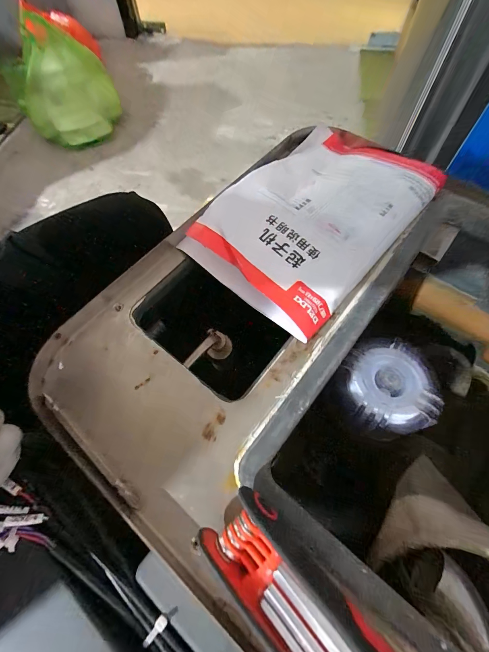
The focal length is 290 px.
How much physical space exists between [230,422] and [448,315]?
0.31m

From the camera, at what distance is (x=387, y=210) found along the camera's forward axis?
0.774ft

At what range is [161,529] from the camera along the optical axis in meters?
0.16

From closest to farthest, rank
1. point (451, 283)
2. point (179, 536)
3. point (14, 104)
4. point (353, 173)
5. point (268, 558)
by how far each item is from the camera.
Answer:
point (268, 558)
point (179, 536)
point (353, 173)
point (451, 283)
point (14, 104)

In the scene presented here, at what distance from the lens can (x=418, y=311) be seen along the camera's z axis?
364 millimetres

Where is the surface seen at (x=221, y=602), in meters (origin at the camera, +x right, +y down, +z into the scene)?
(-0.012, 0.140, 0.148)

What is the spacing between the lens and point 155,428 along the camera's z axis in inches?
7.20

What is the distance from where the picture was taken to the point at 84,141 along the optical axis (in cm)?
133.9

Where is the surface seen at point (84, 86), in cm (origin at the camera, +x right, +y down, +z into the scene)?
(-76.3, -114.2, 139.3)

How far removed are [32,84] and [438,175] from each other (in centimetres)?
167.7

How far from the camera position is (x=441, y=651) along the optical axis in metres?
0.13

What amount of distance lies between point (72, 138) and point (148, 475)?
5.497 ft

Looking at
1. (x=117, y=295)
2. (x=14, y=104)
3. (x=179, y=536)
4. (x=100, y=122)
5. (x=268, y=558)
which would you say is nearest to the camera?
(x=268, y=558)

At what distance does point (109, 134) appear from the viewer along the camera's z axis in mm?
1322

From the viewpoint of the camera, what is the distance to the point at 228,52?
141.9 cm

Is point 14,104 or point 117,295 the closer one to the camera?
point 117,295

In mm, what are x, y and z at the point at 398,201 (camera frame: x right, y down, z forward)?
(127, -103, 240)

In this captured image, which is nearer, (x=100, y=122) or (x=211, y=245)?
(x=211, y=245)

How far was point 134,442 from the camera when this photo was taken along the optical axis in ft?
0.59

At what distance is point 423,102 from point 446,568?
0.96m

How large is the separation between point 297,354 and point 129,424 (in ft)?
0.39

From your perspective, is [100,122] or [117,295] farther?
[100,122]

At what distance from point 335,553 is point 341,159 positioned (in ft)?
1.02
